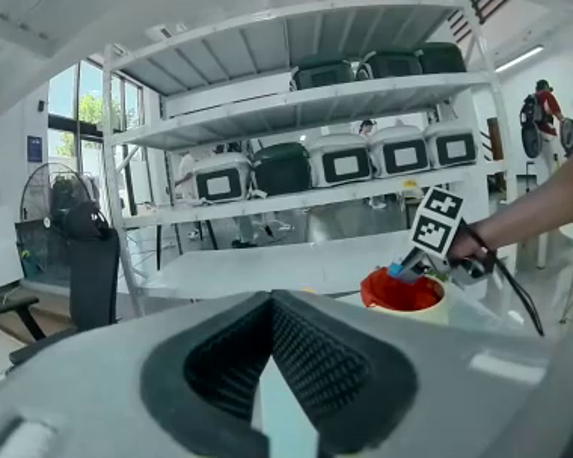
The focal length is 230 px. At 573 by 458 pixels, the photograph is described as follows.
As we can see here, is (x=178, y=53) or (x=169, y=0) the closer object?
(x=178, y=53)

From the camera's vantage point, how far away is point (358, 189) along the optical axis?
34.67 inches

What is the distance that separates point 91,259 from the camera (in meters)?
0.811

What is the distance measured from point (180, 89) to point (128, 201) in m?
5.092

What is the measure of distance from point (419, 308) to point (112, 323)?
1.019 meters

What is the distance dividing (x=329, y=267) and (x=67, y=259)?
3.946 meters

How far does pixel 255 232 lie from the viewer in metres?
2.877

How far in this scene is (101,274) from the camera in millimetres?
776

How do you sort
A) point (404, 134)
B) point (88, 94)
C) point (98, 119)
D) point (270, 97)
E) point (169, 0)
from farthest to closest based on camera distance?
point (98, 119)
point (88, 94)
point (169, 0)
point (404, 134)
point (270, 97)

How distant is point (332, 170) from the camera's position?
1.032m

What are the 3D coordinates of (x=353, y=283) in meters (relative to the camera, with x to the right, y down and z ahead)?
(0.285, 0.239, 0.970)

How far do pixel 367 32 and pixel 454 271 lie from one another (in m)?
1.329

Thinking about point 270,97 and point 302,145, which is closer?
point 270,97

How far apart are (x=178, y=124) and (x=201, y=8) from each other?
1.282 metres

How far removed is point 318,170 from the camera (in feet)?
3.403

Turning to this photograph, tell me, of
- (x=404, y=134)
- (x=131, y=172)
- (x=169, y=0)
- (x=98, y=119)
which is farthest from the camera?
(x=131, y=172)

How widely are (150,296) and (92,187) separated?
414.1 cm

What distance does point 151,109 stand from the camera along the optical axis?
5050 millimetres

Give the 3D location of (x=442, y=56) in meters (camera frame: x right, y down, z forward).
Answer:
(0.813, -0.811, 0.808)

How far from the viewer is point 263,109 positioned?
822 mm

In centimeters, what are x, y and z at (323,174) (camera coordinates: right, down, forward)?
(17.5, -25.3, 103.0)

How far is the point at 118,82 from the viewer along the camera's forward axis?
426.7 cm

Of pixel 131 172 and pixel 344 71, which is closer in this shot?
pixel 344 71
